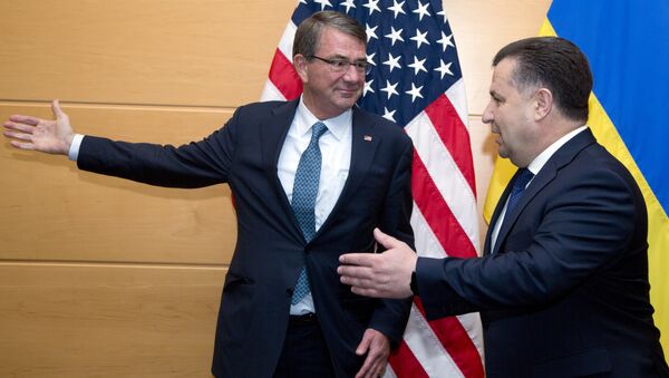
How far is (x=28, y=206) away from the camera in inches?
112

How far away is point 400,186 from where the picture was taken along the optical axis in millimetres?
2135

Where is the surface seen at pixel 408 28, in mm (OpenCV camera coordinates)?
(282, -611, 2598)

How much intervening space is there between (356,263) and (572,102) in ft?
2.12

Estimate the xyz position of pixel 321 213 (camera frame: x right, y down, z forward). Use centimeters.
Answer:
(-4, 7, 205)

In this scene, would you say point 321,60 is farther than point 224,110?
No

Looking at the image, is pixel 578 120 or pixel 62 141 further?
pixel 62 141

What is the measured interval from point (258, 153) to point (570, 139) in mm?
920

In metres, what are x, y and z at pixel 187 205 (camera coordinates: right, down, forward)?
(-0.61, 0.07, 2.85)

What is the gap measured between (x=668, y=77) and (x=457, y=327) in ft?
3.77

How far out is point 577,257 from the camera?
1.43 m

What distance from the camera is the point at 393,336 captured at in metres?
2.06

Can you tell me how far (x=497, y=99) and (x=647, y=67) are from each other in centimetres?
94

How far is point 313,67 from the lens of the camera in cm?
219

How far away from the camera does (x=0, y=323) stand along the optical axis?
287cm

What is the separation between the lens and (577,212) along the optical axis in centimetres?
145

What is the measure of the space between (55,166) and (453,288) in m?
1.98

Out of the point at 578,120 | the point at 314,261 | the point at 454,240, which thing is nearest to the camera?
the point at 578,120

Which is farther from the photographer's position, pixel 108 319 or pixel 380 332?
pixel 108 319

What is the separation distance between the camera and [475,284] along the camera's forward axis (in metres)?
1.47

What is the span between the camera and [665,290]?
7.66ft

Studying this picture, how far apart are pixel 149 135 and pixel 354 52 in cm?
106

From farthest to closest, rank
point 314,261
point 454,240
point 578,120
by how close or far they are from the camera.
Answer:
1. point 454,240
2. point 314,261
3. point 578,120
